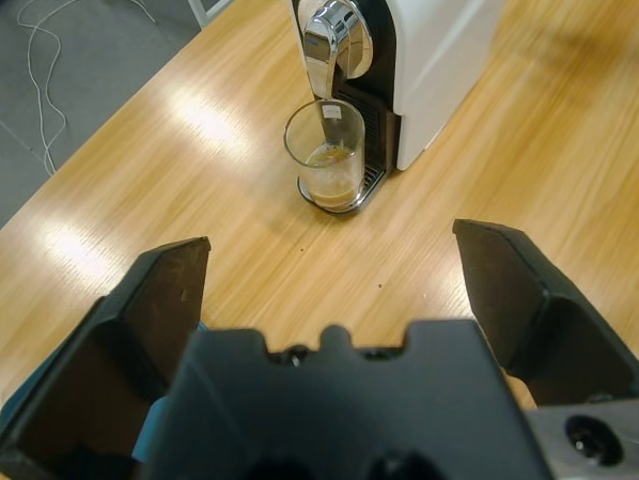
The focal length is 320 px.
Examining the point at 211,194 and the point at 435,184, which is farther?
the point at 211,194

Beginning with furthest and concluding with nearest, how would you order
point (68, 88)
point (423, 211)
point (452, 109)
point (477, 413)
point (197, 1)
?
point (68, 88) > point (197, 1) > point (452, 109) > point (423, 211) > point (477, 413)

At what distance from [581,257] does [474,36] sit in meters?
0.237

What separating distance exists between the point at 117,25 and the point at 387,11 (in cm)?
228.5

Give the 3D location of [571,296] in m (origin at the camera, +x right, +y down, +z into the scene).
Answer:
(0.057, 0.013, 0.070)

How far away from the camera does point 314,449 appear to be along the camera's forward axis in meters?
0.040

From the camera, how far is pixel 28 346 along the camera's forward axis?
14.47 inches

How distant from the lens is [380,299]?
1.061 ft

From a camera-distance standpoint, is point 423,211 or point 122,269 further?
point 122,269

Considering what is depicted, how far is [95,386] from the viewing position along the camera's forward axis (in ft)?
0.219

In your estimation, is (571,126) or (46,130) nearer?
(571,126)

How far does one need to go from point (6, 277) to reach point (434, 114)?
0.560 metres

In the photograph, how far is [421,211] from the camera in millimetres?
353

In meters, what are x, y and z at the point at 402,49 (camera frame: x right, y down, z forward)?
(0.056, -0.129, 0.223)

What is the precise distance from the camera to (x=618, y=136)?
34.9 cm

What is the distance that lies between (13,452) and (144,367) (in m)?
0.031

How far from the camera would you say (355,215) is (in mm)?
364

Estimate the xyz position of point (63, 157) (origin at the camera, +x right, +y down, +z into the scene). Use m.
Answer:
(-1.200, -0.384, 1.528)

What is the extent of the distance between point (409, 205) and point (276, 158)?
17.8 centimetres

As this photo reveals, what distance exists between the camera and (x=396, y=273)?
33.1cm

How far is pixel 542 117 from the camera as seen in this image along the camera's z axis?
0.374 metres

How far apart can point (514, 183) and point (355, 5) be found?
0.251 meters

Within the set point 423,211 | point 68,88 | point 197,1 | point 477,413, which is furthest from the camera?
point 68,88
